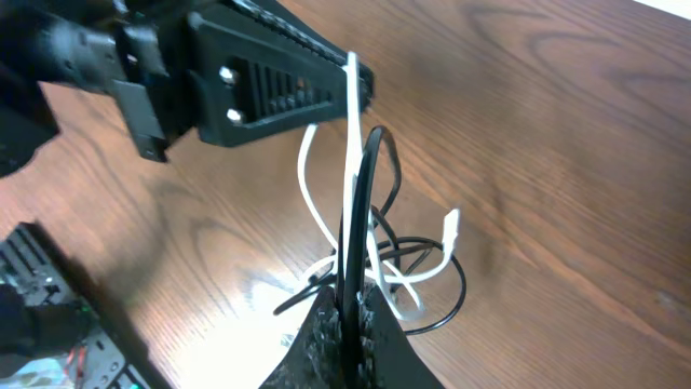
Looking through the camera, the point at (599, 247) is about 370 mm away.
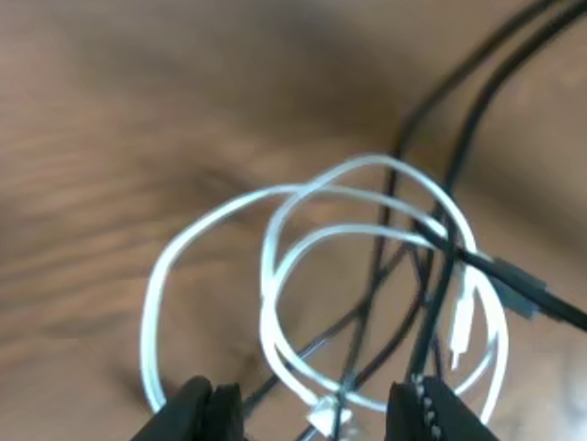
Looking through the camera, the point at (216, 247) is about 339 mm away.
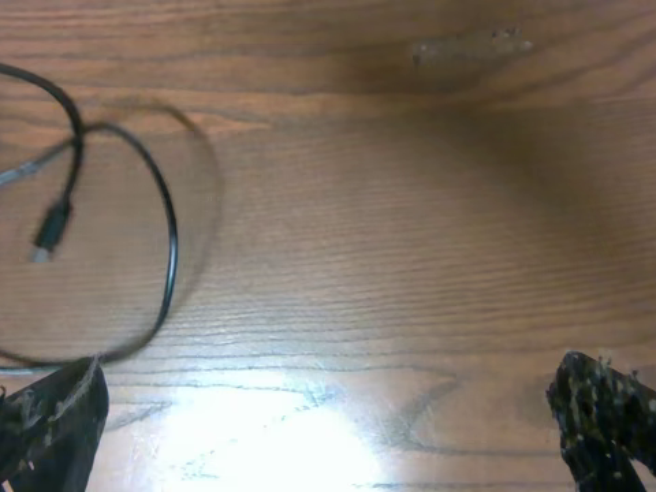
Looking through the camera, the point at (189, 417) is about 295 mm away.
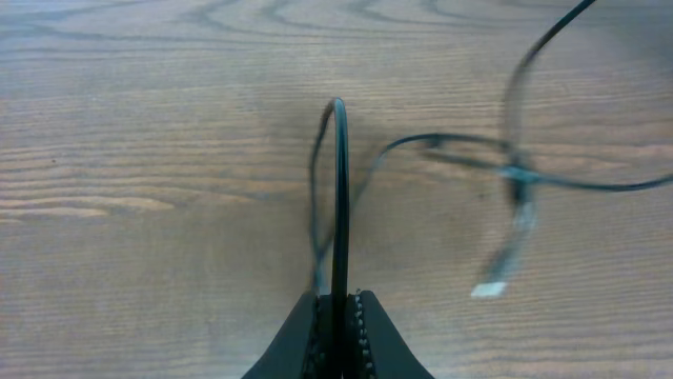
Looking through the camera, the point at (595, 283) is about 294 mm away.
